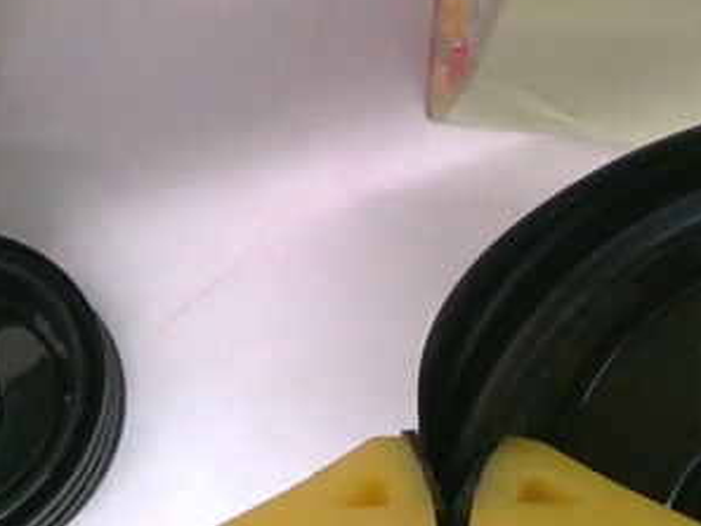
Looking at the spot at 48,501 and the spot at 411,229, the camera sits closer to the spot at 48,501.
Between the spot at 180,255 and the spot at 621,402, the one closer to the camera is the spot at 621,402.
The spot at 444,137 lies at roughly thirty-three centimetres from the camera.
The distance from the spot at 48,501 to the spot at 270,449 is eight centimetres.
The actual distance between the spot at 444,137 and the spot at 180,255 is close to ten centimetres.
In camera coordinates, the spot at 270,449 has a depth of thirty-one centimetres.
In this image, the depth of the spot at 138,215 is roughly thirty-two centimetres.
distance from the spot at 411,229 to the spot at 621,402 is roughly twenty-two centimetres
